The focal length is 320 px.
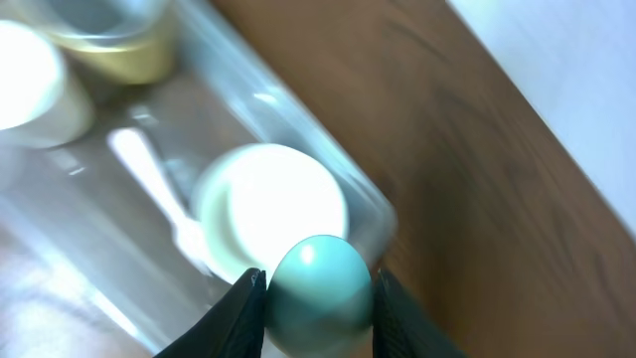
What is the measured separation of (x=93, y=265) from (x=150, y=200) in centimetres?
7.2

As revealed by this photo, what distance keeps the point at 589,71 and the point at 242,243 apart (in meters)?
0.399

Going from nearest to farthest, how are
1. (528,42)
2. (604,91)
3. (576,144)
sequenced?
(604,91) → (528,42) → (576,144)

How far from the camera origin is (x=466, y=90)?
0.409 meters

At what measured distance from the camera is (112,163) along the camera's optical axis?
0.297 metres

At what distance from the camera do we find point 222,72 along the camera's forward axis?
0.316m

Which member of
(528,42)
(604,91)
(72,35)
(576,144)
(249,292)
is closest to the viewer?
(249,292)

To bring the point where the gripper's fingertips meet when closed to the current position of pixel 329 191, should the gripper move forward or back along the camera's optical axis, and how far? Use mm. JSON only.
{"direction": "forward", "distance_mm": 175}

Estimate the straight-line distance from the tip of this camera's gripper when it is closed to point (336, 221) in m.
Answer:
0.171

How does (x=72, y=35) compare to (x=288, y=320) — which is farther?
(x=72, y=35)

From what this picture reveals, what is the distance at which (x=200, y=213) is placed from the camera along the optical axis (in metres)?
0.254

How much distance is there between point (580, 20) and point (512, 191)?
196 mm

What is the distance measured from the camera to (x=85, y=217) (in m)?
0.286

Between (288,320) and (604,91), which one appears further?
(604,91)

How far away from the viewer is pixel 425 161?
0.381 metres

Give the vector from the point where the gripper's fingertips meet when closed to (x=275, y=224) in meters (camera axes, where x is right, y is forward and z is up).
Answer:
(-0.031, 0.164, -0.002)

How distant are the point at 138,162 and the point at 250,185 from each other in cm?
12.3

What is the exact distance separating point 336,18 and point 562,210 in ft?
1.256

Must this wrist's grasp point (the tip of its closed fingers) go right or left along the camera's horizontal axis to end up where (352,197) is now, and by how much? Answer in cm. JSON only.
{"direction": "right", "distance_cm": 3.2}

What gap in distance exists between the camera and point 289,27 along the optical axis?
36.0 cm

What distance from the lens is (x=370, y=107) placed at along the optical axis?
37.2 cm

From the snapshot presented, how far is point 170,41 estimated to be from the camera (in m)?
0.256

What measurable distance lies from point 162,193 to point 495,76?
0.428 m

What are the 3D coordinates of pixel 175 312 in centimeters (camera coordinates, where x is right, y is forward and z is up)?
(-12.8, 29.3, -12.4)

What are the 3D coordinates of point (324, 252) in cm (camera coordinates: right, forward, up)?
(0.3, 9.2, -2.1)

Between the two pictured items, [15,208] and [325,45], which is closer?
[15,208]

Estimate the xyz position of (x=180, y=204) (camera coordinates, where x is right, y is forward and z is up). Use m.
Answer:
(-0.128, 0.307, -0.025)
